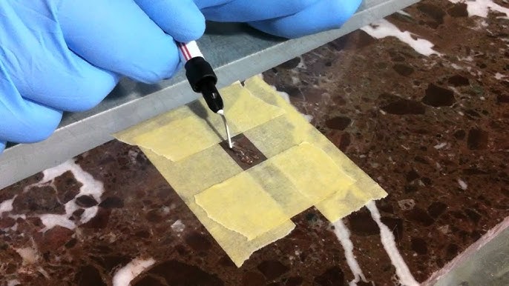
The estimated length of the yellow tape square at column 262, row 181 is 0.142 metres.
The breadth of the yellow tape square at column 262, row 181 is about 0.089 metres.
The yellow tape square at column 262, row 181 lies at a distance from the metal needle tip at column 226, row 127 of about 0.036 metres.
The longest measurement of the metal needle tip is around 0.020 metres.
